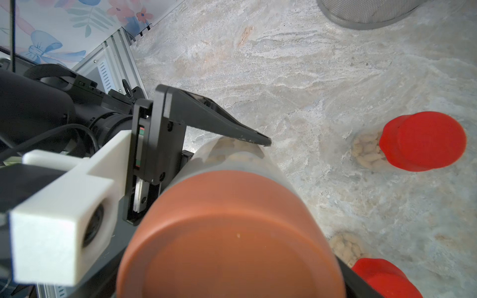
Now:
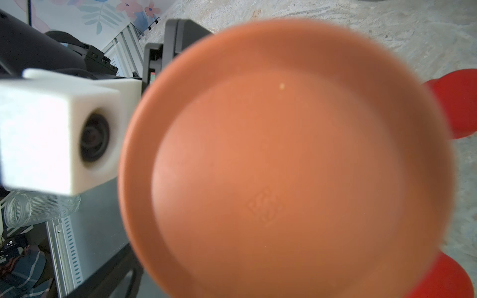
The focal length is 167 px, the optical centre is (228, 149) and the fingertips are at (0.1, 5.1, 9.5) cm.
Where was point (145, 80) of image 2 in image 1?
[134, 132]
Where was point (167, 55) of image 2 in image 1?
[156, 116]
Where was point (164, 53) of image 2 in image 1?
[153, 113]
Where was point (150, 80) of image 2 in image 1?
[139, 135]
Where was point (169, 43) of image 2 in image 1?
[158, 106]
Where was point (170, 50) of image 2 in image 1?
[158, 113]
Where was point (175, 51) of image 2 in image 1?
[163, 114]
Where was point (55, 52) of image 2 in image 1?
[43, 102]
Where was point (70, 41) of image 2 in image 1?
[57, 74]
